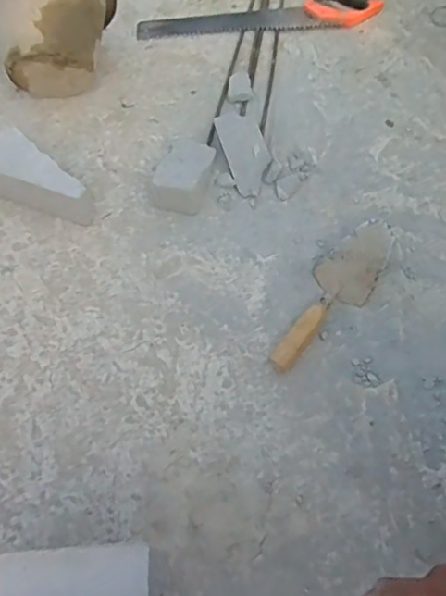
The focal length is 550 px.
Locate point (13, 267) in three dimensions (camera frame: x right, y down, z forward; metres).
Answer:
(-0.348, -0.051, 0.908)

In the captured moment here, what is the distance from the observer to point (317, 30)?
118.1 cm

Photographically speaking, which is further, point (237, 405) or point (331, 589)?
point (237, 405)

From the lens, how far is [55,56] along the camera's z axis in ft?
3.165

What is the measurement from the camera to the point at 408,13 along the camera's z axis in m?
1.212

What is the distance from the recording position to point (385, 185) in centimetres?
96.7

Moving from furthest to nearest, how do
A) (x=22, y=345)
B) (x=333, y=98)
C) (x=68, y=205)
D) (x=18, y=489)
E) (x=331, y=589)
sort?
1. (x=333, y=98)
2. (x=68, y=205)
3. (x=22, y=345)
4. (x=18, y=489)
5. (x=331, y=589)

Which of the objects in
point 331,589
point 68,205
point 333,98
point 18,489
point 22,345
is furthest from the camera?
point 333,98

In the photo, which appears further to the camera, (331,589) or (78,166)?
(78,166)

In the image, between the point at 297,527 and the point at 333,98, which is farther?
the point at 333,98

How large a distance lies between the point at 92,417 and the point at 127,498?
0.122 metres

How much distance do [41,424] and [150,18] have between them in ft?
3.058

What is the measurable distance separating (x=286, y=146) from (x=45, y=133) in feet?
1.520

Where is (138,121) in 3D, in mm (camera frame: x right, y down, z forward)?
(-165, -345, 1056)

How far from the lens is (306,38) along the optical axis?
46.08 inches

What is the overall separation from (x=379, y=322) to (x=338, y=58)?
2.047 feet

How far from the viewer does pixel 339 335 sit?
82.8 cm

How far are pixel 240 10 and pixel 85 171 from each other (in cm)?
58.2

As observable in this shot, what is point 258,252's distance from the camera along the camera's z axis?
911 millimetres

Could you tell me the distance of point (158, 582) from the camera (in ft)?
2.228

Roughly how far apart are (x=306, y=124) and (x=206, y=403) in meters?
0.585

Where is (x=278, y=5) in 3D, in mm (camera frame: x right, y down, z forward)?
(130, -681, 1245)

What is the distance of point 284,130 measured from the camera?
3.403 feet
